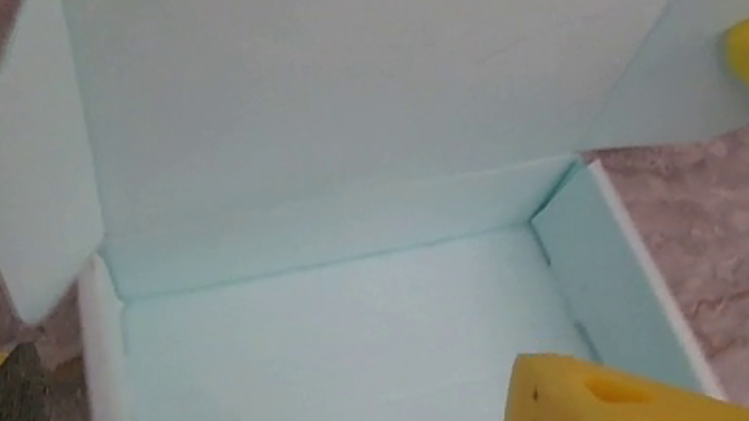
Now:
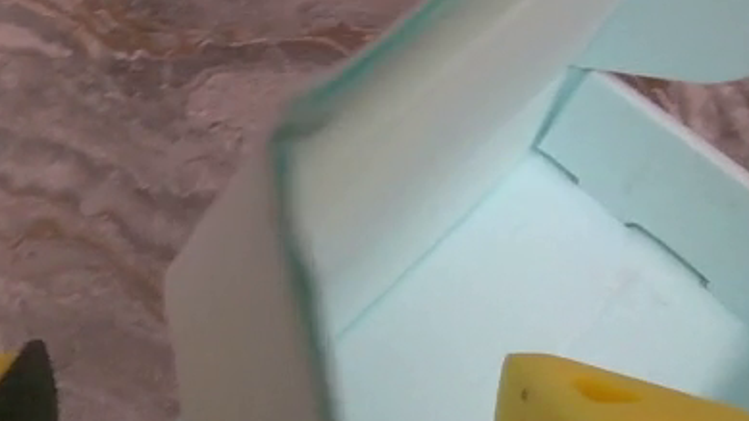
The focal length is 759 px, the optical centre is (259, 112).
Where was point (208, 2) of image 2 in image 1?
out of view
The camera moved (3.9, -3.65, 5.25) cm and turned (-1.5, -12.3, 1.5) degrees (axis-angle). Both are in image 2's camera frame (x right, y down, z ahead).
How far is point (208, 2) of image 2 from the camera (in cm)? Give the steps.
Same point in image 1: out of view, so can't triangulate
Estimated depth: about 27.2 cm
